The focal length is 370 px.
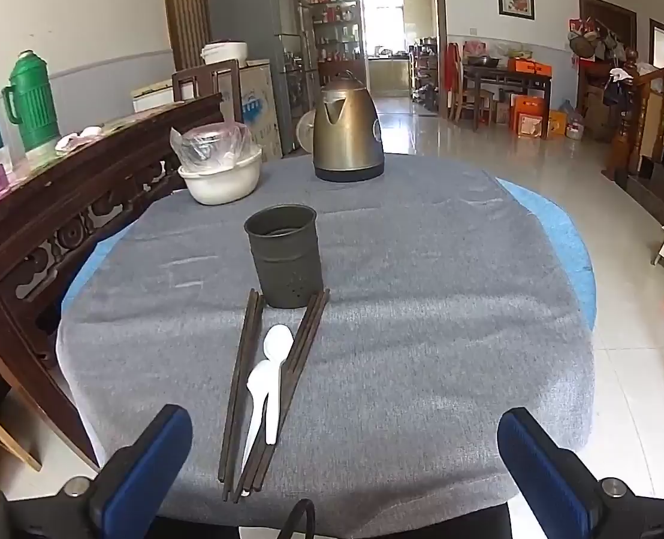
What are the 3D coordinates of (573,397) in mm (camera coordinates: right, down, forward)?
(240, 122, 293)

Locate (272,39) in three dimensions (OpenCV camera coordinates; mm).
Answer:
(-500, -1924, 2610)

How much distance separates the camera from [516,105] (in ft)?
11.456

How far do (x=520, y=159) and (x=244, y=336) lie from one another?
10.161 feet

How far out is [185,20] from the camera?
227.0 centimetres

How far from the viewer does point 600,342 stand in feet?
3.515

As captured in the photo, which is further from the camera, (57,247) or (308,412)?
(57,247)

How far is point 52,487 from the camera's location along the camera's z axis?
81.6cm

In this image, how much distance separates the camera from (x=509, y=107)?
3.734 metres

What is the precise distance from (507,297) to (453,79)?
14.459 feet

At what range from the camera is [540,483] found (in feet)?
0.227

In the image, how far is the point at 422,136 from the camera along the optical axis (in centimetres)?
336.1

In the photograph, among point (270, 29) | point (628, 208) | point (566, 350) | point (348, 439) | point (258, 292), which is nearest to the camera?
point (348, 439)

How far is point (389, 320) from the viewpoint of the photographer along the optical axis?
40.0 cm

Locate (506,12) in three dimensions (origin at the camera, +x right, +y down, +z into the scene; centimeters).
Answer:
(207.4, -321.2, 334.1)

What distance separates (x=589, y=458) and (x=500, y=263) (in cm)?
76.5

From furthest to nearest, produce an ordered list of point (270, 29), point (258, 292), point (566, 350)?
point (270, 29) → point (258, 292) → point (566, 350)

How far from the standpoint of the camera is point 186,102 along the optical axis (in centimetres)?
96.5

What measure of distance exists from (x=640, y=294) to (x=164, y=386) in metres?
1.822

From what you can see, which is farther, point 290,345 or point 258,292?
point 258,292

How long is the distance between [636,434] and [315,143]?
121.9 cm

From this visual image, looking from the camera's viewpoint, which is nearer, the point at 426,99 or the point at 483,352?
the point at 483,352

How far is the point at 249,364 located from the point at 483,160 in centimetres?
289.0
